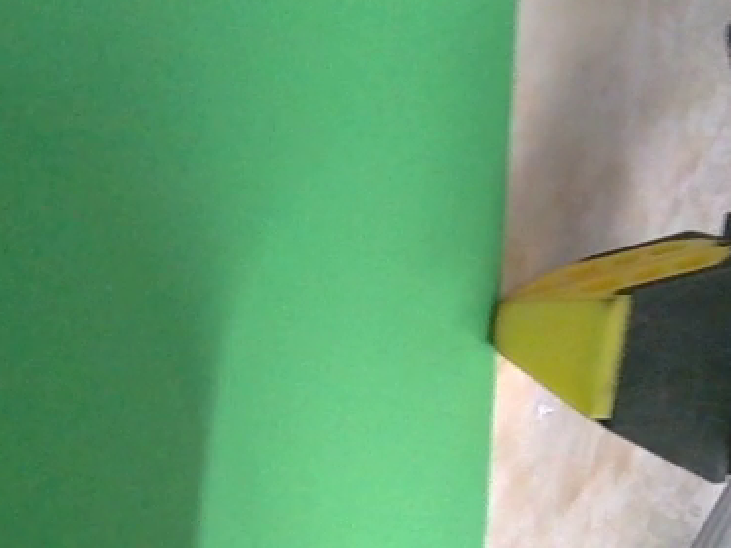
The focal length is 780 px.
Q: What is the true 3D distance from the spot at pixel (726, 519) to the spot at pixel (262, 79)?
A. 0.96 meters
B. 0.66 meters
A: B.
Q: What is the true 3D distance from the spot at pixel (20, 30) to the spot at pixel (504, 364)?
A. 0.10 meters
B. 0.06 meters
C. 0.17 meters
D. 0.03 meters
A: C.
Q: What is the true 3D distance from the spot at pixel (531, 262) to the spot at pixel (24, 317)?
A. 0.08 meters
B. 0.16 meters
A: B.
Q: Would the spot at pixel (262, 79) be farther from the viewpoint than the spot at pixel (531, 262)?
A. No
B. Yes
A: A.
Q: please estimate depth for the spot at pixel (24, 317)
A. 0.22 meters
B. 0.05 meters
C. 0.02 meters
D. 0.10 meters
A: D.
